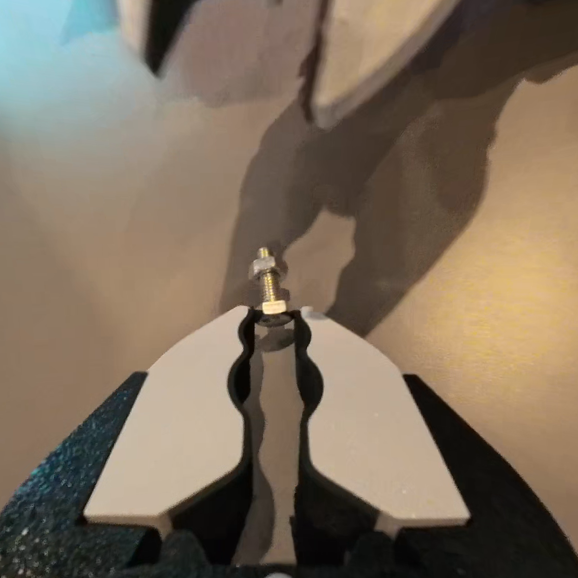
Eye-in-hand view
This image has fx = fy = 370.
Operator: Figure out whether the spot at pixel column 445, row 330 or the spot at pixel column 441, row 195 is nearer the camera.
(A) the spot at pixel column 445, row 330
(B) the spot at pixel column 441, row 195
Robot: A
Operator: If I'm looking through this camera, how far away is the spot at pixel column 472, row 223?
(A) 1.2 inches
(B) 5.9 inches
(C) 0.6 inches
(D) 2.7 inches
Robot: B
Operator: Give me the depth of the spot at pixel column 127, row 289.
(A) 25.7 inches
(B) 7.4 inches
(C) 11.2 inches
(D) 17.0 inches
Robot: B
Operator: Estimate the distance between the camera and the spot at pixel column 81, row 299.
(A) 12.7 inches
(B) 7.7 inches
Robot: B
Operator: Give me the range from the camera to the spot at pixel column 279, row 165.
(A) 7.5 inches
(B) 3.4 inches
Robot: A
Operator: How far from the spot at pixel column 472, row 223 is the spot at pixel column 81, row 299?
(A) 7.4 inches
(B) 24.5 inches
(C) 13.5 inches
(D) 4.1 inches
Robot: A
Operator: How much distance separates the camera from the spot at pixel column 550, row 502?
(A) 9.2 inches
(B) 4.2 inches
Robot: B
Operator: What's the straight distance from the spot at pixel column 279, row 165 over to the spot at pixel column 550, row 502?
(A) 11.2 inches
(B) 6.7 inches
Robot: B
